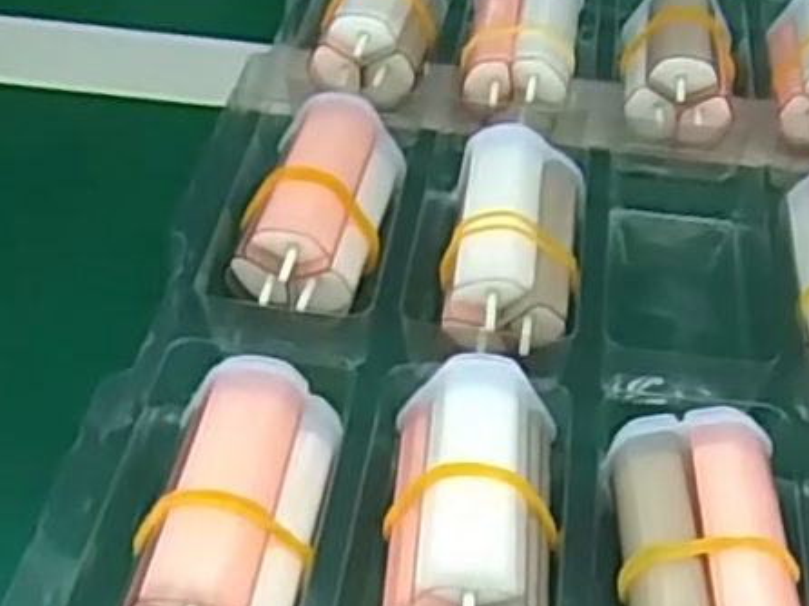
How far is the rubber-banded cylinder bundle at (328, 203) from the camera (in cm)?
31.2
